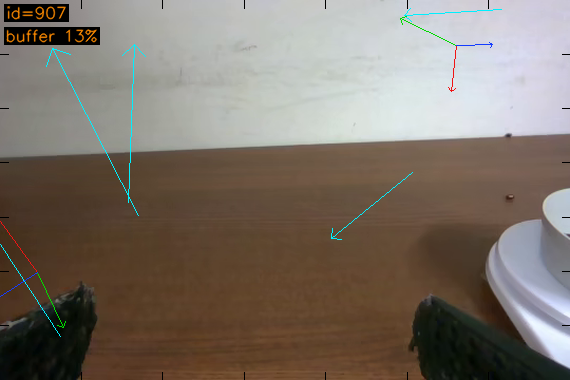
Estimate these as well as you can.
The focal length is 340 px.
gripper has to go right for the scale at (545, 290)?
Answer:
Yes.
